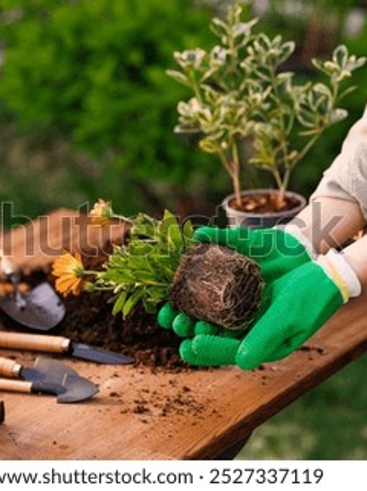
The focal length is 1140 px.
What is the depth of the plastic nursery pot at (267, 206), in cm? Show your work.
Endpoints: (221, 206), (306, 203)
Actual size: about 18.9 cm
Size in the image = sqrt((306 - 221)^2 + (206 - 203)^2) = 85 px
Depth = focal length * actual size / size in the image = 1140 * 18.9 / 85 = 253.5 cm
